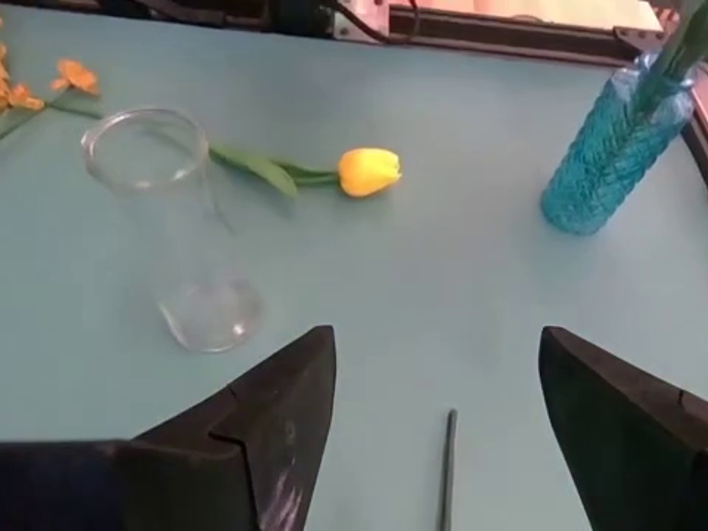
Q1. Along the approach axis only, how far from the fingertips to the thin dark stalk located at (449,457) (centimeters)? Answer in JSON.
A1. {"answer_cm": 11.9}

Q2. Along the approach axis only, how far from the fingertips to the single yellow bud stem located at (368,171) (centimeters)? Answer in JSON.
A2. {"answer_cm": 24.6}

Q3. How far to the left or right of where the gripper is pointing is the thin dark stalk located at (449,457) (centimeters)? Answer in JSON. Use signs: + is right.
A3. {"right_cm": 1.8}

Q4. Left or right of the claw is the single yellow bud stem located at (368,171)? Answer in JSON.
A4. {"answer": "left"}

